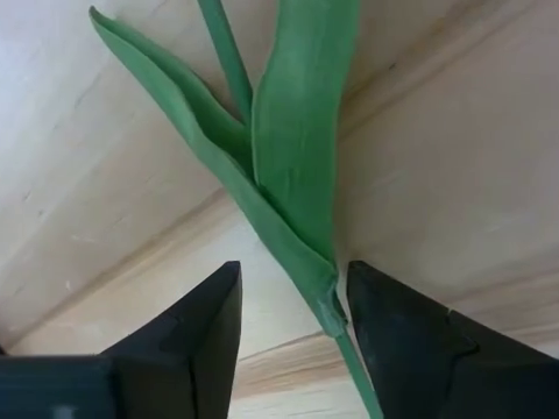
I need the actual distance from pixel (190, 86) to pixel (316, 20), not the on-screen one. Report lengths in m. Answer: 0.032
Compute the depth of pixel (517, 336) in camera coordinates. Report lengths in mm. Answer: 87
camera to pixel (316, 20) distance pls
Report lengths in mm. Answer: 69
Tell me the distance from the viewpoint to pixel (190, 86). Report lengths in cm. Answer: 8.5
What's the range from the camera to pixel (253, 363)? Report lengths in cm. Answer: 12.5
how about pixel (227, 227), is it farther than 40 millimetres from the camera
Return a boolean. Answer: true
